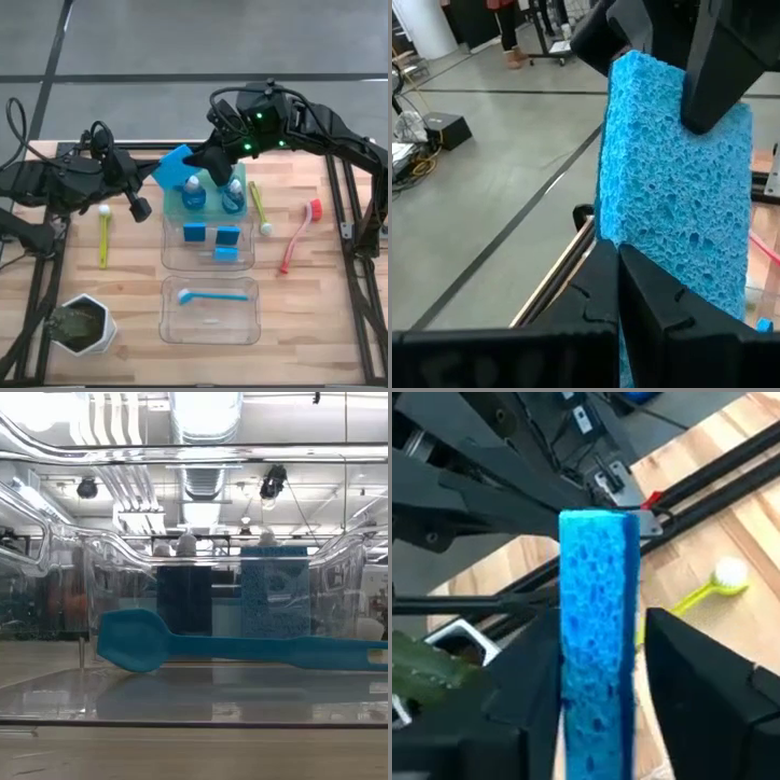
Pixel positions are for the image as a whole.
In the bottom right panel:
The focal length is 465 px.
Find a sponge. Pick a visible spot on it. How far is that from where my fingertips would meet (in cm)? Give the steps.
Where the fingertips would meet: pixel (614, 633), depth ≈ 10.9 cm
Sponge: pixel (597, 572), depth ≈ 8.6 cm
Forward = object depth − fingertip depth = 8.6 − 10.9 = -2.3 cm
Right of the fingertips ≈ -0.5 cm
Down from the fingertips ≈ -1.5 cm
Total distance = √(forward² + right² + down²) = √((-2.3)² + (-0.5)² + (-1.5)²) = 2.8 cm
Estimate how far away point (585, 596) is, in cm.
8.7
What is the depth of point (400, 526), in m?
0.178
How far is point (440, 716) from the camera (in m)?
0.060
